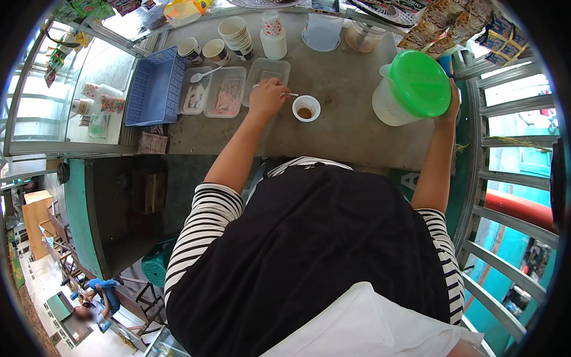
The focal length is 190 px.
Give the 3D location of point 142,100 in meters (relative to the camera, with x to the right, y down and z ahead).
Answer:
(-0.555, -0.312, 0.524)

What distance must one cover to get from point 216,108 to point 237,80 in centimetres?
11.4

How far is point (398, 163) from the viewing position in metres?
0.531

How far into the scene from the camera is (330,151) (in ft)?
1.782

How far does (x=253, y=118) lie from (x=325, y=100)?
25.0 centimetres

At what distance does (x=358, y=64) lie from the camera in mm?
506

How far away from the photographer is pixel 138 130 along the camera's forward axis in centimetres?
53.5

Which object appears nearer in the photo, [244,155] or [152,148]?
[244,155]

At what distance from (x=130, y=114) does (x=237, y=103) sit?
0.421 meters

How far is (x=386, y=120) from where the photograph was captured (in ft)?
1.546

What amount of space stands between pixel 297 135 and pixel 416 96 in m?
0.351

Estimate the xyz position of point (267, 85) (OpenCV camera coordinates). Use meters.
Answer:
(-0.043, -0.234, 0.427)

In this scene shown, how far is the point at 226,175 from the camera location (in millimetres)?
369

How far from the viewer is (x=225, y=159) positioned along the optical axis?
0.380 meters

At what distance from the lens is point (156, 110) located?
21.94 inches

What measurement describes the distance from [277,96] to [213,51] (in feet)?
1.052

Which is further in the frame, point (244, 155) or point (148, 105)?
point (148, 105)

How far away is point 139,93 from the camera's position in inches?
19.60

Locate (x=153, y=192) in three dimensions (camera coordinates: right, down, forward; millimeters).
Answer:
(-1080, 104, 1256)

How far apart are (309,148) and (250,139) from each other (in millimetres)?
206

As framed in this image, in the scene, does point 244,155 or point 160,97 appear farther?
point 160,97
